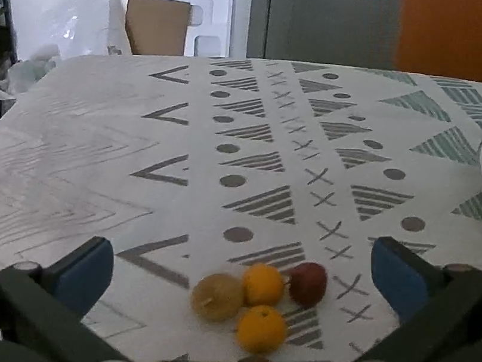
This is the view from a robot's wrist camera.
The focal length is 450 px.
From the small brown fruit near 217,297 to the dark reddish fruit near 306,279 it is 5.1 cm.
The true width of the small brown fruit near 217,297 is 2.8 cm.
